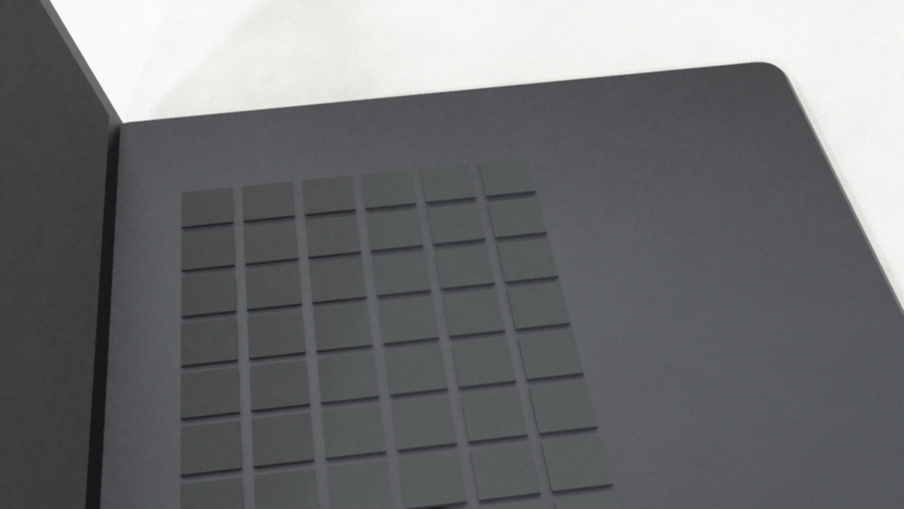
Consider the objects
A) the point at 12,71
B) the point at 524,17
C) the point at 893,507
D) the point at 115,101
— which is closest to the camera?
the point at 893,507

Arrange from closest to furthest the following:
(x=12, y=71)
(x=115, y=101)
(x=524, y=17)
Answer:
1. (x=12, y=71)
2. (x=115, y=101)
3. (x=524, y=17)

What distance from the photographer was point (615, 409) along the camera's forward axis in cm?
38.3

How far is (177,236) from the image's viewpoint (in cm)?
43.4

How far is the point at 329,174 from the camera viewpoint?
17.85 inches

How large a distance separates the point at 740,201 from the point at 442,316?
10.4cm

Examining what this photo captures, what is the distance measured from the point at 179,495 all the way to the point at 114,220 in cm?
10.9

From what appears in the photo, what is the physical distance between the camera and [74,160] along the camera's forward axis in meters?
0.418

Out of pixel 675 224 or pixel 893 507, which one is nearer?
pixel 893 507

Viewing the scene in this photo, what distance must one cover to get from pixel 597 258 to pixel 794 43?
14.8cm

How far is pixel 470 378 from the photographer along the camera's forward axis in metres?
0.390

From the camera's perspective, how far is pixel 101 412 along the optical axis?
0.382 meters

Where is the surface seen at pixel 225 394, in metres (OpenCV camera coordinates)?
(-0.062, 0.038, 0.388)

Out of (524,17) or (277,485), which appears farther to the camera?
(524,17)

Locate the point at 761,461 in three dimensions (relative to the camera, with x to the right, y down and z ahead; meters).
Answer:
(0.081, 0.054, 0.370)

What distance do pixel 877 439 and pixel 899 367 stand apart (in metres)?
0.027

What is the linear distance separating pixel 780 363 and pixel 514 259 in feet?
0.274

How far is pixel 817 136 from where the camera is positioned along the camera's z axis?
0.465 metres

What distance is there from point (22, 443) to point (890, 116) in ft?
1.023

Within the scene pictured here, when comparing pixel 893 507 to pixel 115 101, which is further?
pixel 115 101

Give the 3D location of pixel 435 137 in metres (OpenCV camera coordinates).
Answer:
(-0.005, -0.039, 0.466)

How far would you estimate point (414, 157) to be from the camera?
45.9cm

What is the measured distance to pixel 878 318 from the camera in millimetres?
405
